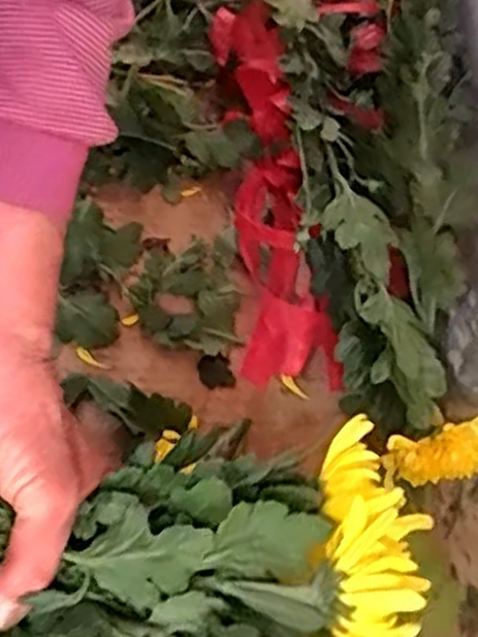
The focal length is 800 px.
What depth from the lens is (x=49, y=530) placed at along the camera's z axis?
0.332 metres

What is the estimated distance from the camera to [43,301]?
1.161ft

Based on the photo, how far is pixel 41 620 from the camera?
1.122 ft

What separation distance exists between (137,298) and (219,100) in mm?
202

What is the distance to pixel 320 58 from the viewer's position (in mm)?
614

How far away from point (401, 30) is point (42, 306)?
40.8 cm

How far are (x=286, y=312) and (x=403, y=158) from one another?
0.469 feet

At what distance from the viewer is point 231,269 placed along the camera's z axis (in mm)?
592

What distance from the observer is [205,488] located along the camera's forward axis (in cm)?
33.9

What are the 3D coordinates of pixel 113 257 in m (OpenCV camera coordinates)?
(-0.093, -0.045, 0.590)

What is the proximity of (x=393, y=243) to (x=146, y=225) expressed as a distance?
0.609 ft

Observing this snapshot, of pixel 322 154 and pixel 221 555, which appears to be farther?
pixel 322 154

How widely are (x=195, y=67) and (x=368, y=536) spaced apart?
0.448 metres

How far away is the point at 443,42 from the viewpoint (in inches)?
23.80

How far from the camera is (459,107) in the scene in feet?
1.895

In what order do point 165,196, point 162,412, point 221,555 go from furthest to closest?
point 165,196
point 162,412
point 221,555

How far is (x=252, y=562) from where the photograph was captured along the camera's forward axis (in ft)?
1.090

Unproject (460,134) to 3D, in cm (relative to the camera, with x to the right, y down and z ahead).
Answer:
(16.1, -13.4, 59.3)

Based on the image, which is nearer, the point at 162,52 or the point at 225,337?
the point at 225,337

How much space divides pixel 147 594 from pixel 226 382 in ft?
0.781

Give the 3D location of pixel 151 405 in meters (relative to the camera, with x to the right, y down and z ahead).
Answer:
(-0.058, 0.056, 0.525)

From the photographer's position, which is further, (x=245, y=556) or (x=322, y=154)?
(x=322, y=154)

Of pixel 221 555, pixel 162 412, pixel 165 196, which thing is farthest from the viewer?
pixel 165 196
